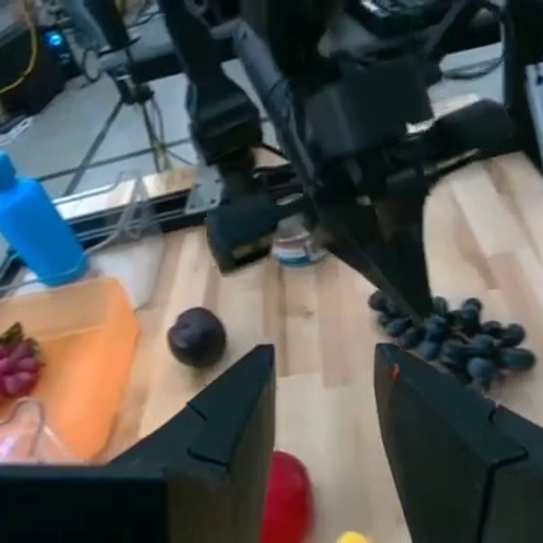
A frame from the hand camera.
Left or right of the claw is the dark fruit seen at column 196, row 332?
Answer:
left
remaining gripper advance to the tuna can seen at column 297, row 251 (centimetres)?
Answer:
43.1
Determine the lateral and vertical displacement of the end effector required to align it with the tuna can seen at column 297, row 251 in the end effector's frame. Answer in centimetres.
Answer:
0.5 to the right and 10.7 down
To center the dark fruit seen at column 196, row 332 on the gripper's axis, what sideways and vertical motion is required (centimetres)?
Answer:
9.4 to the left and 15.5 down
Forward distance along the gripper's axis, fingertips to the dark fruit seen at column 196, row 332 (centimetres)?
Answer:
32.4
